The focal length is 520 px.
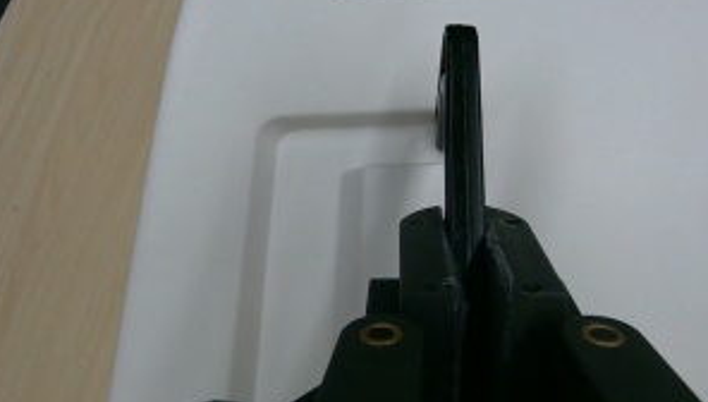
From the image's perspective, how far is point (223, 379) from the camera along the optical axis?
11.8 centimetres

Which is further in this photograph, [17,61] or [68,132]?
[17,61]

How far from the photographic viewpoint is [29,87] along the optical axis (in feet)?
1.463

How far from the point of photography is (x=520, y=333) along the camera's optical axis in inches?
2.74

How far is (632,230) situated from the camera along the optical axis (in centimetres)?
11.2

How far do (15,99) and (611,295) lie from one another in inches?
18.76

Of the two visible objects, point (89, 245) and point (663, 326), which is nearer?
point (663, 326)

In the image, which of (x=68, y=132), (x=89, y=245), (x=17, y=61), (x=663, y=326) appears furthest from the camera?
(x=17, y=61)

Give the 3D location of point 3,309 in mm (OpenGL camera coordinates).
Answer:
(-243, -77, -389)

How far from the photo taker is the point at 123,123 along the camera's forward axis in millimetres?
416

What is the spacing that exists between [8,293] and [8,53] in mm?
201

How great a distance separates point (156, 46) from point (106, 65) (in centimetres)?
4.3

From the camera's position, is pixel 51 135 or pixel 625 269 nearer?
pixel 625 269

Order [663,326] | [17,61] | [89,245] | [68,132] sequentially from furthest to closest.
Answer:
1. [17,61]
2. [68,132]
3. [89,245]
4. [663,326]

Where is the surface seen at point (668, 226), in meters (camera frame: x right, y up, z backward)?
(0.072, -0.006, -0.111)

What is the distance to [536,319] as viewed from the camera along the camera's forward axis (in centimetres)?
6.9

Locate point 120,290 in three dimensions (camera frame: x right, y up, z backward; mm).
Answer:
(-159, -62, -376)

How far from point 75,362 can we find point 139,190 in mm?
124

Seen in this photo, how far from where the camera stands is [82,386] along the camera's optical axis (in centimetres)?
36.0

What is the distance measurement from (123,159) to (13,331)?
13.9 cm

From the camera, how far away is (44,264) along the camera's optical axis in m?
0.394

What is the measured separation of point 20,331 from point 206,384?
332 millimetres

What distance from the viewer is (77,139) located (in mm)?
421
